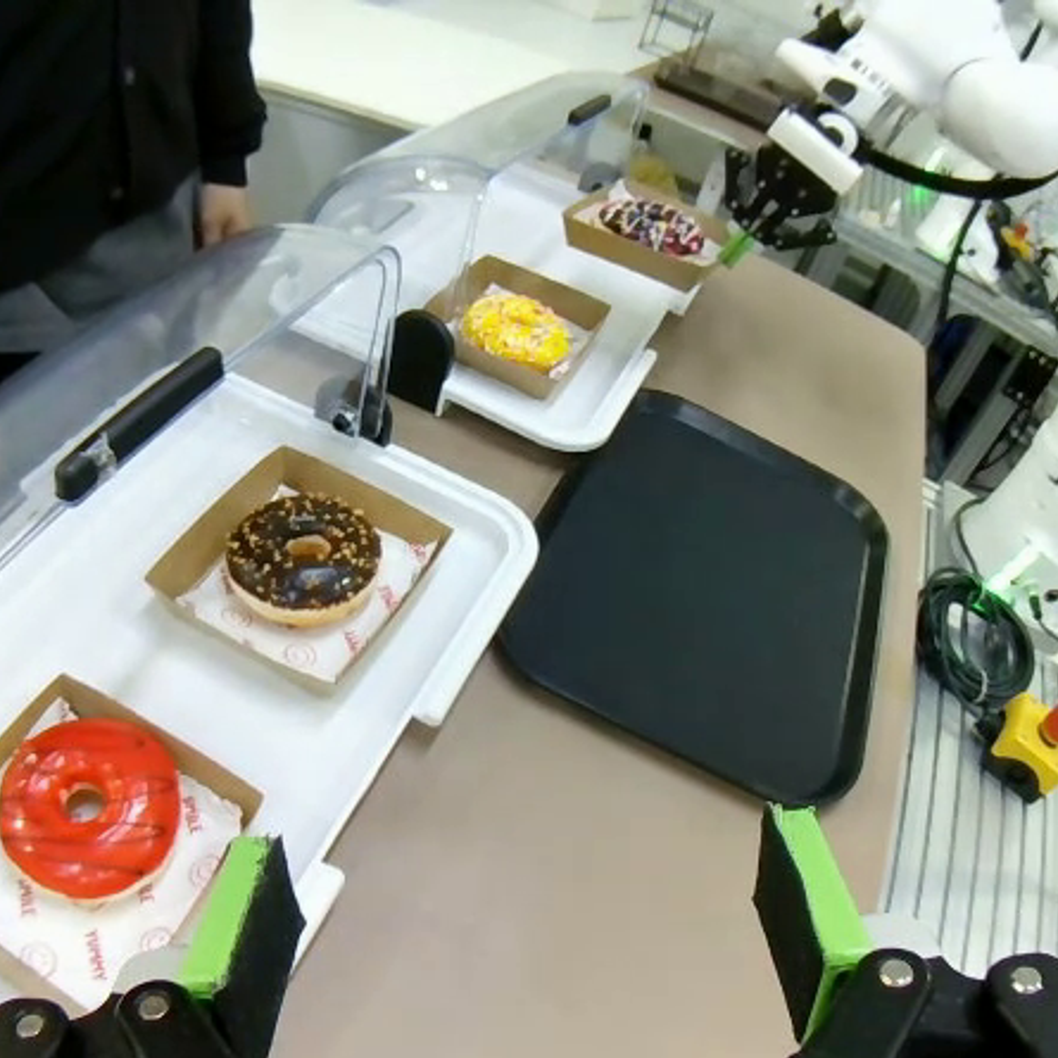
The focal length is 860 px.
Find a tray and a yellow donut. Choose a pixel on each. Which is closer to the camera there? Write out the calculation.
Tray: pixel (697, 605), depth ≈ 58.9 cm
Yellow donut: pixel (512, 326), depth ≈ 69.7 cm
Comparison: 58.9 < 69.7
Answer: tray
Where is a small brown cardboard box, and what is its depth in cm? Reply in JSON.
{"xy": [569, 303], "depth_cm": 77.5}
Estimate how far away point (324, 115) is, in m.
1.08
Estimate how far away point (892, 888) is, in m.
0.63
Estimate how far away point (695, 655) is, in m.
0.56
